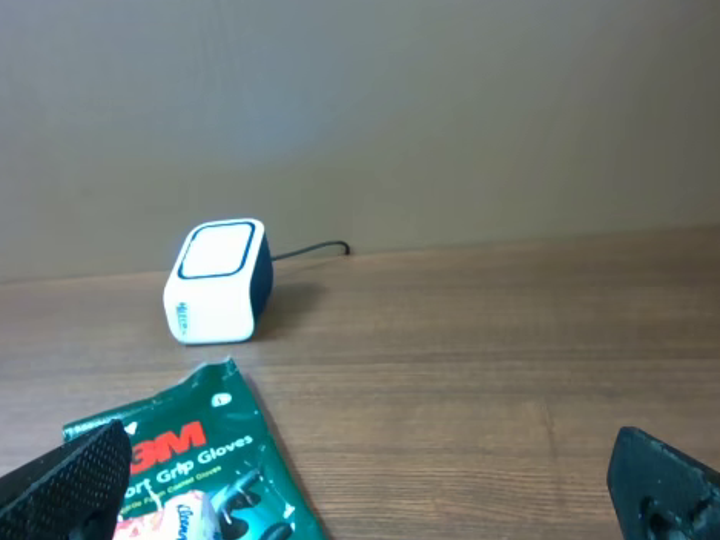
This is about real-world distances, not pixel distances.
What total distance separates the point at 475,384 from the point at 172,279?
30.6cm

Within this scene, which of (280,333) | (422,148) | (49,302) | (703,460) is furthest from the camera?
(49,302)

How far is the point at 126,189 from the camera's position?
0.643m

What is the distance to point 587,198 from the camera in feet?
1.883

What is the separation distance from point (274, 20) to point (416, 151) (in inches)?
8.20

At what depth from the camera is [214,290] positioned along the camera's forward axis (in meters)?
0.476

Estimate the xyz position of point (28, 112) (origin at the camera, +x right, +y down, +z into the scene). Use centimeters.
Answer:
(-40.5, -19.3, 61.1)

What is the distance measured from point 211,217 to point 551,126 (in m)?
0.427

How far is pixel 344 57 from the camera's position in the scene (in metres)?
0.537

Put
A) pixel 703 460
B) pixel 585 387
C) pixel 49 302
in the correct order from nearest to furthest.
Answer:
pixel 703 460
pixel 585 387
pixel 49 302

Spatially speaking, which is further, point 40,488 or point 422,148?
point 422,148

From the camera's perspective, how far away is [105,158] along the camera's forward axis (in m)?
0.628

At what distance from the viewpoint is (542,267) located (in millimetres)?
542

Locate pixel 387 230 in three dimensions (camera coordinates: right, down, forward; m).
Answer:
(0.035, -0.049, 0.626)

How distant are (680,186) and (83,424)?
64.2cm

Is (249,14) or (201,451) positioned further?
(249,14)

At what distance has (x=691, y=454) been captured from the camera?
301 millimetres

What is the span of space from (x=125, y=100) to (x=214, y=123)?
109mm

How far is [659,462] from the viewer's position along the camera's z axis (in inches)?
3.10

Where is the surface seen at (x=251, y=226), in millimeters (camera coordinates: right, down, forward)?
(-117, -47, 538)

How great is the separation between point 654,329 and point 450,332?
0.173 m

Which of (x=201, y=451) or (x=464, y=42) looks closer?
(x=201, y=451)

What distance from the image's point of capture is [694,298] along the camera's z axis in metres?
0.447
